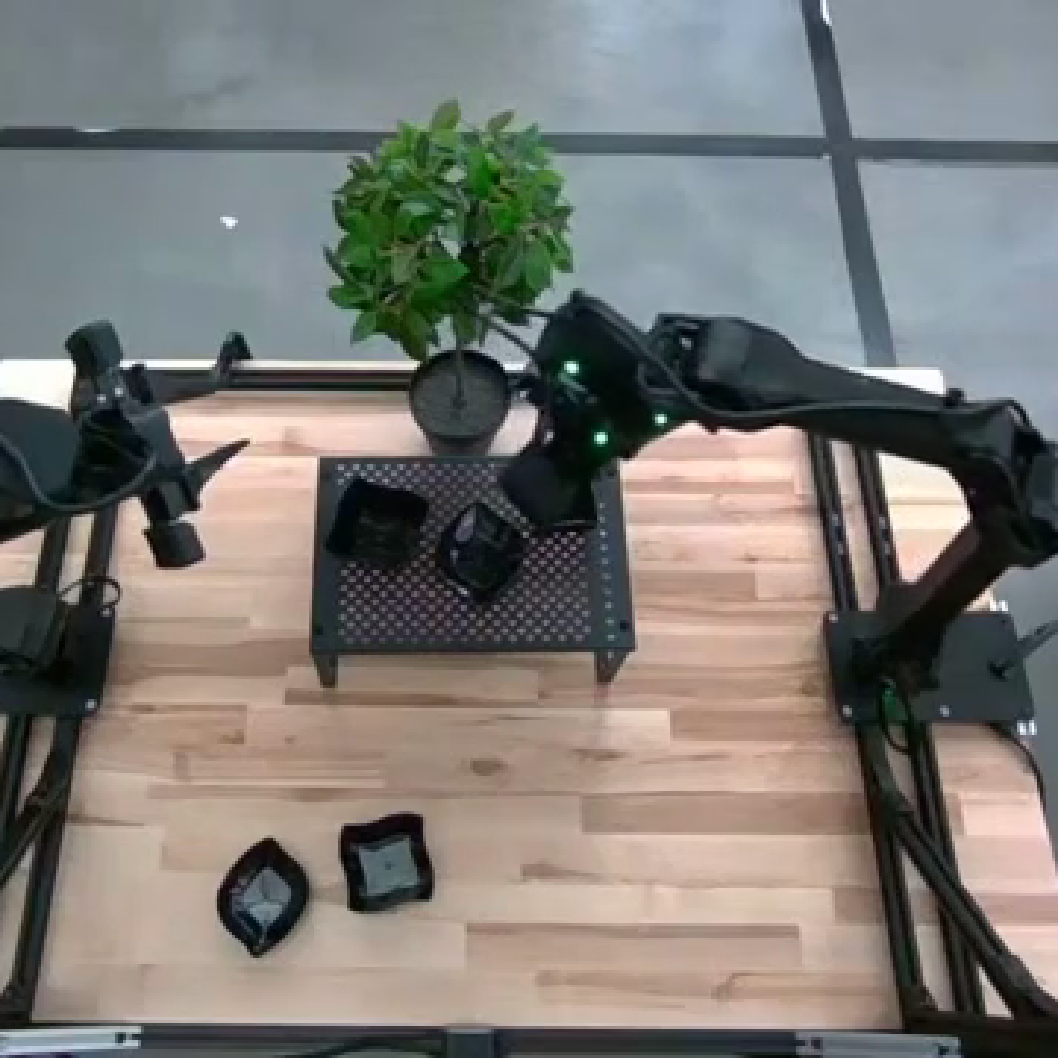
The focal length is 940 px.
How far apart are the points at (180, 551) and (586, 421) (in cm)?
34.1
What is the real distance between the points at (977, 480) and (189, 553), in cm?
56.0
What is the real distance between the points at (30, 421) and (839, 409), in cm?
53.1
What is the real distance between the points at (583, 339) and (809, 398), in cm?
16.6
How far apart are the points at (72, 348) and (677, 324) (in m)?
0.444
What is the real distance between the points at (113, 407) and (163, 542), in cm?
11.3
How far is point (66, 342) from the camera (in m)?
0.660
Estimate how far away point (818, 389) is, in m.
0.667
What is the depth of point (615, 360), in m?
0.701
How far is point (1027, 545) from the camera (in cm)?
67.7
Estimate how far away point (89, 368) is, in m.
0.645
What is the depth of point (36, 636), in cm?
90.7
